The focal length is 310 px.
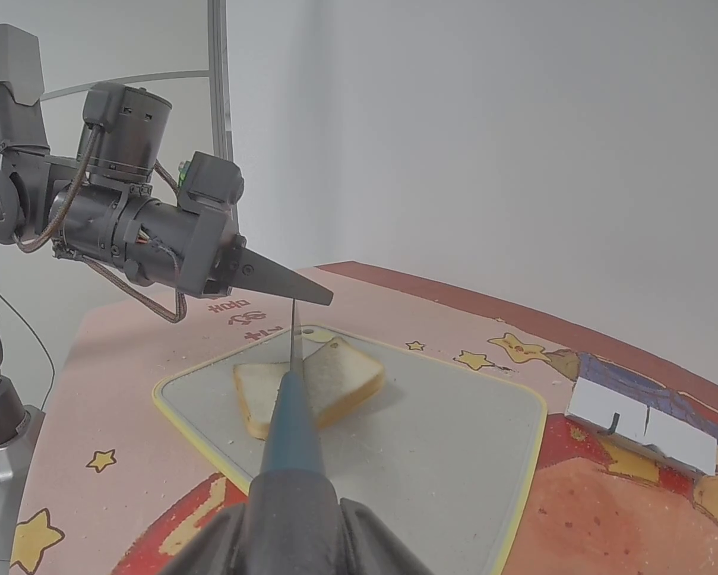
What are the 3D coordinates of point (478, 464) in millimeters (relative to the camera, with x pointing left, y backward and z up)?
(-72, -154, -95)

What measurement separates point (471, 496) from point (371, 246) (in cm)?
62.6

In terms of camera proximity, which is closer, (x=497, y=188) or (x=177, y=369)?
(x=177, y=369)

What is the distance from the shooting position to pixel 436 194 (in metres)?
0.573

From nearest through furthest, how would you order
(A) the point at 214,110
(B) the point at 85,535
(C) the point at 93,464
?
(B) the point at 85,535
(C) the point at 93,464
(A) the point at 214,110

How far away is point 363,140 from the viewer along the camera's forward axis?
69.6 centimetres

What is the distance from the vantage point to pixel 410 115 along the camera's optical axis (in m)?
0.586

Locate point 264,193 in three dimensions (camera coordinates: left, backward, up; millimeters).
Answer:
(341, -1123, 363)

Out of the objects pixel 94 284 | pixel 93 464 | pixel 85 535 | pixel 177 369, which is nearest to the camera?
pixel 85 535

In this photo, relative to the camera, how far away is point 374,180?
69.0 cm

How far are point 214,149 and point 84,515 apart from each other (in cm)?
60.6

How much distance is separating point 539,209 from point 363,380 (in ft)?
1.277

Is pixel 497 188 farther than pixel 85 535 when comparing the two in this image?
Yes

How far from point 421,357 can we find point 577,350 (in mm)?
196

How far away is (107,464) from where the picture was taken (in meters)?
0.125

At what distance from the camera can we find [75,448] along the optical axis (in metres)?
0.129

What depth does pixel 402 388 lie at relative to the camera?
229 millimetres

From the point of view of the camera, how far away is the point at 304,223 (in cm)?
93.5

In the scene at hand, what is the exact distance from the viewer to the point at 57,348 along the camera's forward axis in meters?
0.420

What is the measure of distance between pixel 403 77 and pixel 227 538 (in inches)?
28.45

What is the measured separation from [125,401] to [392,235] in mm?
583

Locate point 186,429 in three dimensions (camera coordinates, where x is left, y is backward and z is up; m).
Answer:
(0.112, -0.167, -0.092)

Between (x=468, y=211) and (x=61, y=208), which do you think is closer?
(x=61, y=208)
